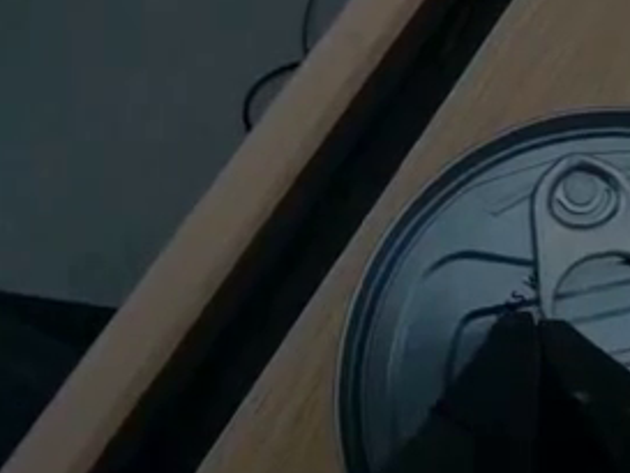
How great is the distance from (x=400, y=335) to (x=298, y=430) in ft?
0.08

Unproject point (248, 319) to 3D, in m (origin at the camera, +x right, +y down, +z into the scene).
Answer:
(-0.012, 0.016, 0.146)

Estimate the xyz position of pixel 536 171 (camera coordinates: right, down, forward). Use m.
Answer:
(0.039, -0.011, 0.127)

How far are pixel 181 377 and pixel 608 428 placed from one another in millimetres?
92

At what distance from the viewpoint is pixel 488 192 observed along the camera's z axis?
0.419ft

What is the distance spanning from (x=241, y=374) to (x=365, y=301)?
30 mm

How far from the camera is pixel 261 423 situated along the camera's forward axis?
132 millimetres

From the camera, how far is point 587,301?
118 mm

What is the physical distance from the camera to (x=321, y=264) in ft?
0.47

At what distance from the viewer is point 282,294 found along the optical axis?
145mm

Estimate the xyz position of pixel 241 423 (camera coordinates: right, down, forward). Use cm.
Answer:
(-1.2, 3.2, 13.2)

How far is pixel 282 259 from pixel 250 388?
0.081 feet

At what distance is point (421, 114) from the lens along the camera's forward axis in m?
0.15

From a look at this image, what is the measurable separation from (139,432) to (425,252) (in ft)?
0.20

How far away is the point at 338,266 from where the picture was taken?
13.1cm

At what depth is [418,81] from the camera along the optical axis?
0.502 feet

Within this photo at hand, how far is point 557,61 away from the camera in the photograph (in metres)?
0.14
